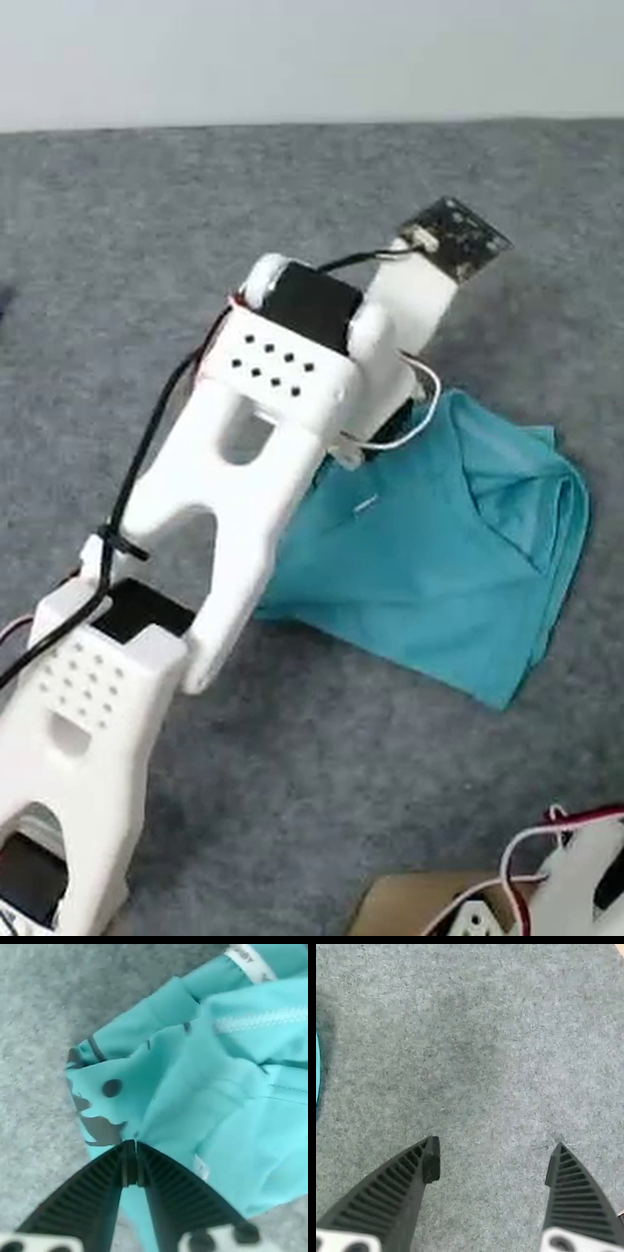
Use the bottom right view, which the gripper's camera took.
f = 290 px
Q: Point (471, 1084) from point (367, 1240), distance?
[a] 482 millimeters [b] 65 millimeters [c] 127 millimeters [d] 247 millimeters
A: d
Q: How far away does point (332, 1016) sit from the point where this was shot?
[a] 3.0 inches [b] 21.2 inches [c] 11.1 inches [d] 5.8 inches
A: c
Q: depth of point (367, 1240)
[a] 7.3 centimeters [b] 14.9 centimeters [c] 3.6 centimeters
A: a
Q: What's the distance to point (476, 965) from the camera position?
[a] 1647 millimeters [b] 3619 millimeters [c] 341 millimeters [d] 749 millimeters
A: c
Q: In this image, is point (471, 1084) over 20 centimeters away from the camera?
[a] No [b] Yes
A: b
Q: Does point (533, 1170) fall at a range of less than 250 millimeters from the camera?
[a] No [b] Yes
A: a
